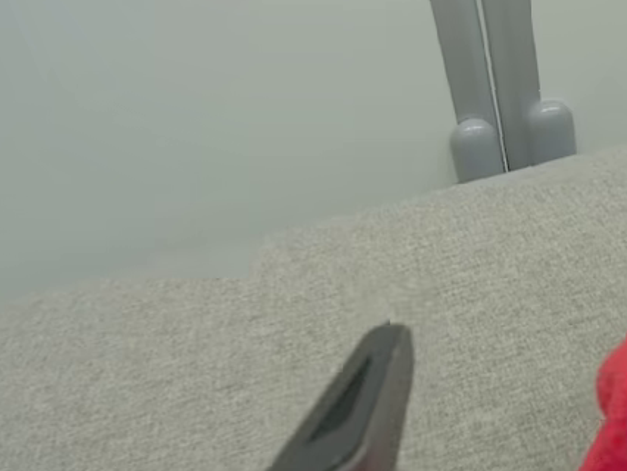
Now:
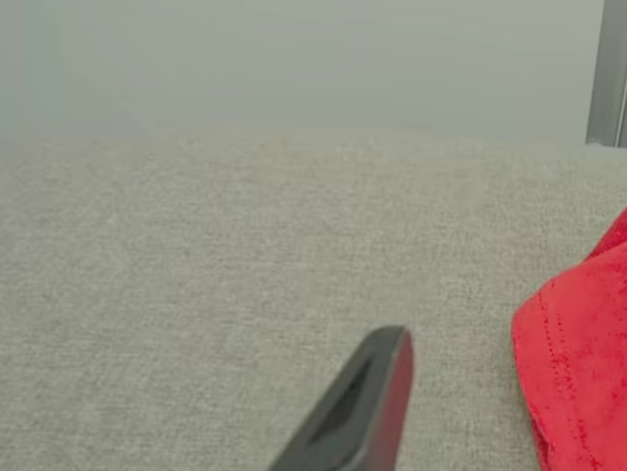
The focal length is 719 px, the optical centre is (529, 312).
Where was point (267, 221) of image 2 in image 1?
out of view
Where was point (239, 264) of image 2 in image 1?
out of view
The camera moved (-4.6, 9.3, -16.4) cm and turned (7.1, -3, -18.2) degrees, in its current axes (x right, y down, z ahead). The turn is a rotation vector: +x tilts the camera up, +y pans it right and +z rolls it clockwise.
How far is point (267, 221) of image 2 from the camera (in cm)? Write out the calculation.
In image 1: out of view, so can't triangulate
Estimated depth ≈ 32.3 cm
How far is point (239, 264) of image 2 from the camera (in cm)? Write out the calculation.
In image 1: out of view, so can't triangulate
Estimated depth ≈ 29.4 cm
